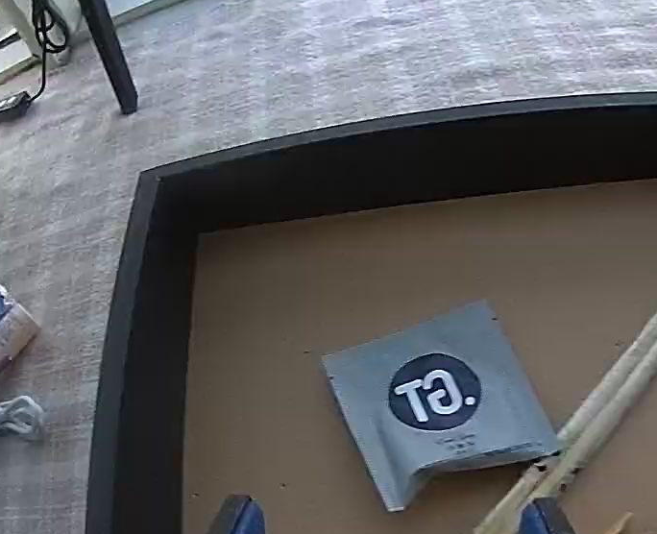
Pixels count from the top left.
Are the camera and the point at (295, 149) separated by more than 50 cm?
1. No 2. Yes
1
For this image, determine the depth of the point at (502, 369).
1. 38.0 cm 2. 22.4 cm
2
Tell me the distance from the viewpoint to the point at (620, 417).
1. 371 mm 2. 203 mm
2
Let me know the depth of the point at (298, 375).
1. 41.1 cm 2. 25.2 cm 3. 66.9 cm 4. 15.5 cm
2
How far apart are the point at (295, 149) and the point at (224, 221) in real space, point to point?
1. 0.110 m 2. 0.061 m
2
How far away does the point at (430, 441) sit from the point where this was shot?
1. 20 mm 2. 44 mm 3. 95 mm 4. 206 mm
4
